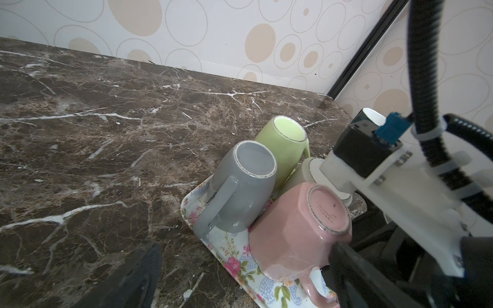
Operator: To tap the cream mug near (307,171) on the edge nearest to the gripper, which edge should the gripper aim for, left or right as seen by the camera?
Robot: Left
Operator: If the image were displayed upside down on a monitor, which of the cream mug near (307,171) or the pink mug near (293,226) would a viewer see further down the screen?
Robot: The cream mug
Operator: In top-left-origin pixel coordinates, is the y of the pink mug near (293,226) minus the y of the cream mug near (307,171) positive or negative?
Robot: Positive
